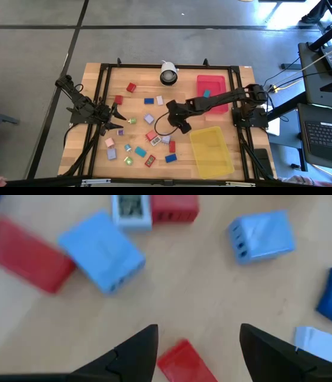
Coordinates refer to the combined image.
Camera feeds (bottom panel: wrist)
> If I want the fingers aimed exactly at the small red block located at column 190, row 371, how do I shift them without going forward?
left: 0.2in, down: 2.5in
> Tell me which way, left or right, the TCP should go for the red labelled block located at column 154, row 207.
left
> Sideways and up-down adjustment to point the claw at the white block located at column 323, row 346?
right: 5.6in, down: 2.6in
> What is the vertical displacement of the red labelled block located at column 154, row 207 from the gripper axis in the tool frame?
up: 2.8in
